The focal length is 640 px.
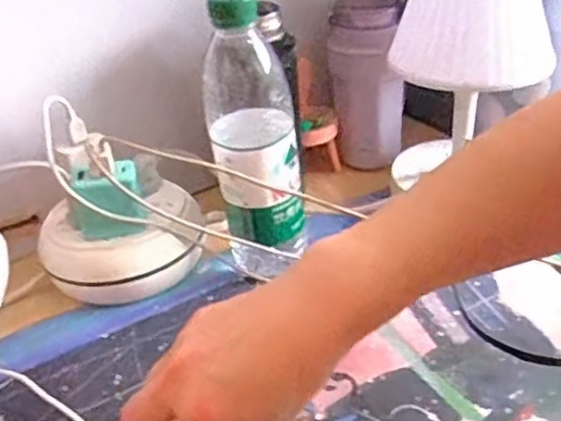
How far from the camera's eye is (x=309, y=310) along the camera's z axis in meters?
0.316

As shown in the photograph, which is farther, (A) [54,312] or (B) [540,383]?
(A) [54,312]

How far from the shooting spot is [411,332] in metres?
0.466

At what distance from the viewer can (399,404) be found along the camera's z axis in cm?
41.5

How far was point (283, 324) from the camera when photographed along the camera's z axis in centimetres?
31.6

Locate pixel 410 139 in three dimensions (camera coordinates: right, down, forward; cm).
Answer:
(15.3, -8.3, 73.8)

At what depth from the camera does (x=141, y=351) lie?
47.7 cm

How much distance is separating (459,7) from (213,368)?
1.048 ft

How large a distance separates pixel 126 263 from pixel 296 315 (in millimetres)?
226

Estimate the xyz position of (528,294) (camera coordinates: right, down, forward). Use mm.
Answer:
(191, 65, 483)

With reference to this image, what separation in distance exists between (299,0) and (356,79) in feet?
0.879

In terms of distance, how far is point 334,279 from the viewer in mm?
317

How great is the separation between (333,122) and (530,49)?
0.746ft

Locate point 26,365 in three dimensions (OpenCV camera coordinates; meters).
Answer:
(-0.180, 0.110, 0.471)

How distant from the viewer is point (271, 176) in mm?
482

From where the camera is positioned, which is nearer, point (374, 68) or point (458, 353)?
point (458, 353)

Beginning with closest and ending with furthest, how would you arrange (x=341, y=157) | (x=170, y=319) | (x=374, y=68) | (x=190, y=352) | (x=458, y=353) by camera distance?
(x=190, y=352), (x=458, y=353), (x=170, y=319), (x=374, y=68), (x=341, y=157)

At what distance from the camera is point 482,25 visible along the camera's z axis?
0.468 metres

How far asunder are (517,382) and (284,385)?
187mm

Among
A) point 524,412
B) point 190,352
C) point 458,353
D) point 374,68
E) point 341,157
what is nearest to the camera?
point 190,352

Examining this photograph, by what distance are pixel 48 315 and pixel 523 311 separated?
0.369 metres

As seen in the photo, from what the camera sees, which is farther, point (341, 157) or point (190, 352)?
point (341, 157)

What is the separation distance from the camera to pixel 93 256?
49.6cm
